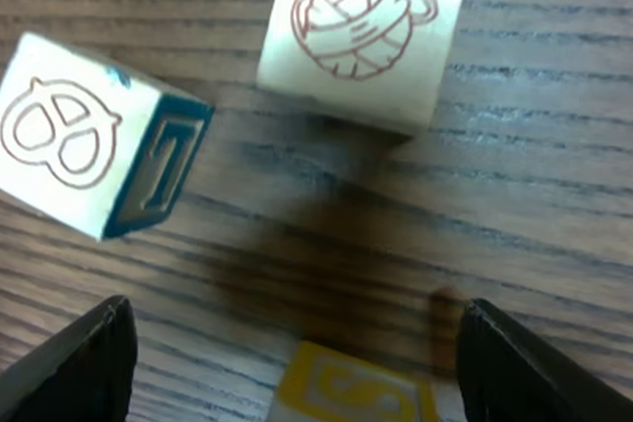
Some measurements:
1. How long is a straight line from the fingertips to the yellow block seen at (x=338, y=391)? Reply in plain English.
Straight-line range from the fingertips to the yellow block seen at (x=338, y=391): 1.5 centimeters.
